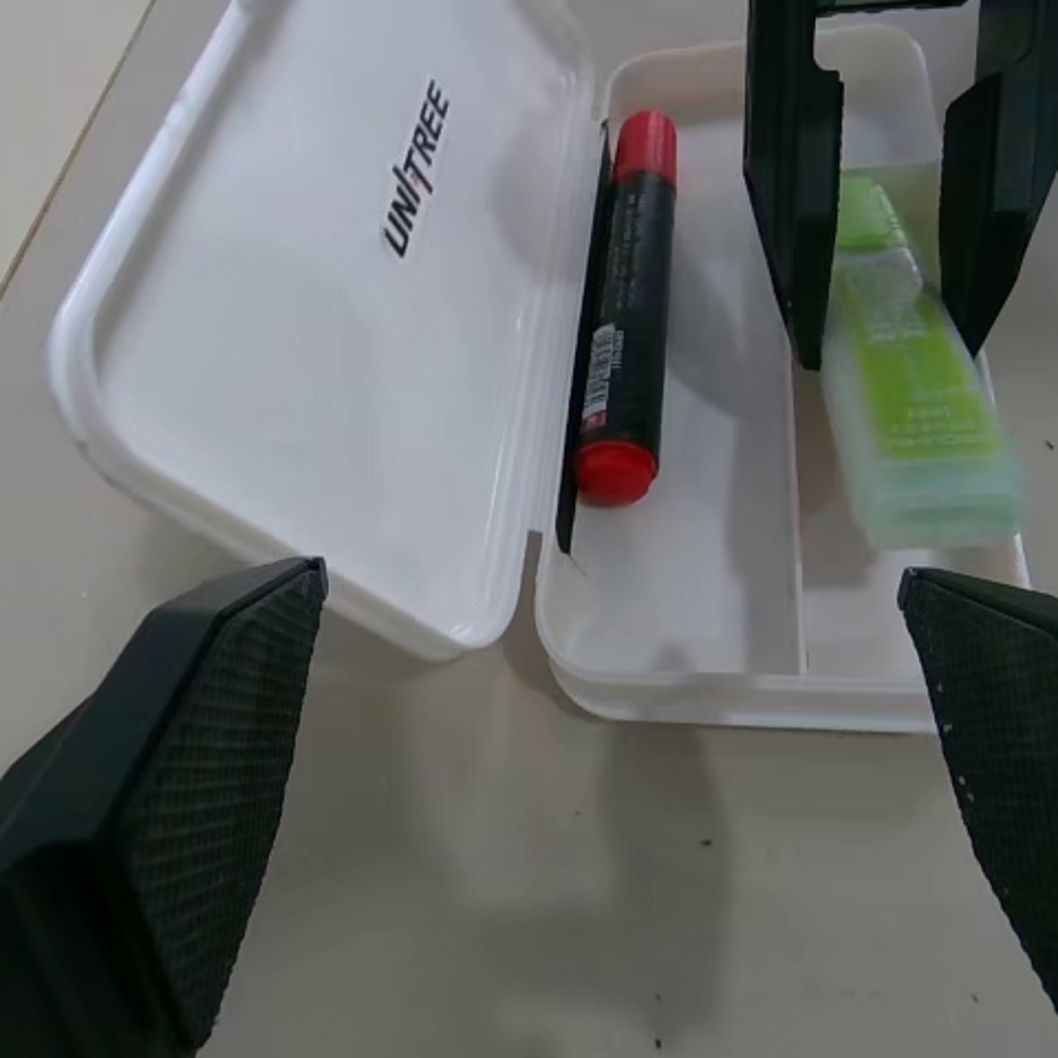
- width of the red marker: 16 mm
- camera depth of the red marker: 202 mm
